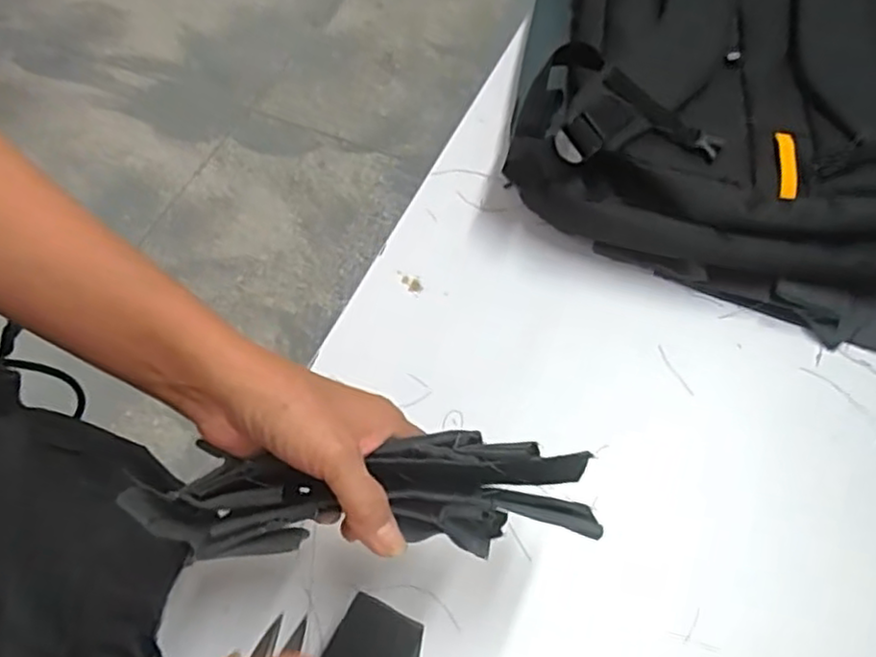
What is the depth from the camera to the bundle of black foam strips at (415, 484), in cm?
33.1
